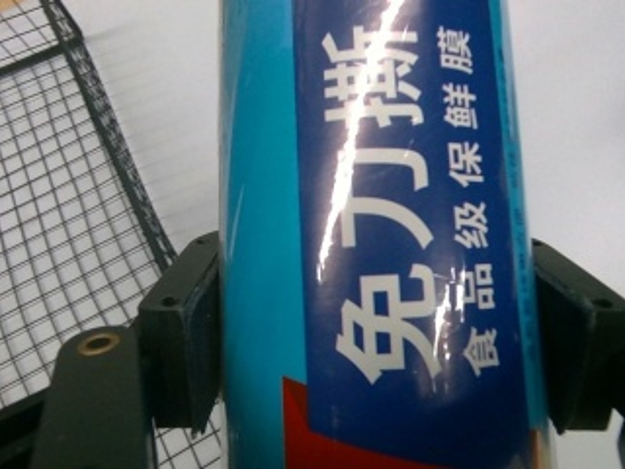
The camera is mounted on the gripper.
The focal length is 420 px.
Input: Please give distance of the tube at x=381, y=235 from the surface at x=249, y=319. Answer in cm. Leave out the unit.
Output: 2.5
Input: Tell me by how much the surface at x=614, y=147 is farther from the camera than the surface at x=370, y=75. Answer in cm. Leave out the unit.
Output: 21.3
Input: Is the tube at x=381, y=235 more in the foreground than the surface at x=608, y=129? (yes/no)
Output: Yes
Input: Range to the surface at x=249, y=319? Answer in cm. Leave out the unit.
Output: 6.9
Input: Estimate the camera's range to the surface at x=350, y=157. Answer in cm. Leave out the unit.
Output: 6.4
Input: depth of the surface at x=346, y=71
Answer in cm. Leave out the unit.
Output: 6.5
Input: Where along the depth axis is the surface at x=149, y=325, counting from the camera? Answer in cm. Leave out the unit.
Output: 6.9
Input: Determine the distance from the surface at x=149, y=325 to the surface at x=614, y=147. Answer in cm. Leave out the unit.
Output: 31.7
